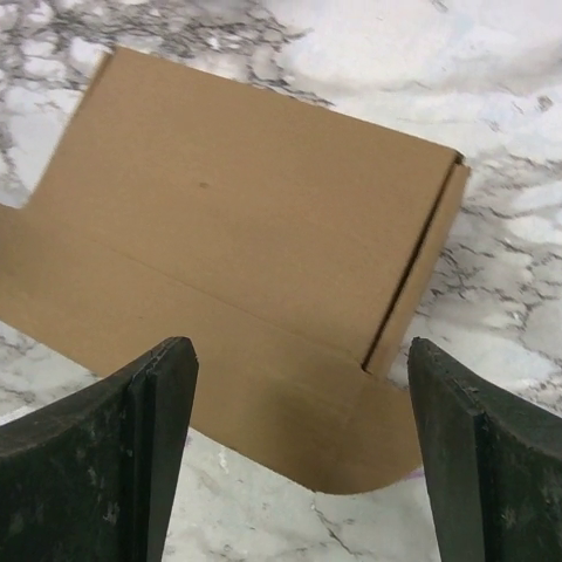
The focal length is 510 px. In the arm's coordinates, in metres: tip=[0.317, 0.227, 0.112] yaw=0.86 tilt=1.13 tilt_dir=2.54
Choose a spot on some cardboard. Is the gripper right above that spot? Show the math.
Cardboard: pixel (233, 221)
Where the gripper would land: (329, 361)
Error right in the image: about -0.039 m
Error up in the image: about 0.058 m
Image right, in the arm's axes = (cos(yaw), sin(yaw)) = (cos(0.86), sin(0.86)) = (0.652, 0.758)
Image up, in the arm's axes = (-sin(yaw), cos(yaw)) = (-0.758, 0.652)
Move = error right * image right + error up * image up = -0.039 * (0.652, 0.758) + 0.058 * (-0.758, 0.652) = (-0.069, 0.008) m
Goal = tip + move = (0.317, 0.227) + (-0.069, 0.008) = (0.248, 0.235) m
Distance to move = sqrt((-0.069)^2 + 0.008^2) = 0.069 m
Lined up (within 0.02 m)? 0.069 >= 0.02, so no
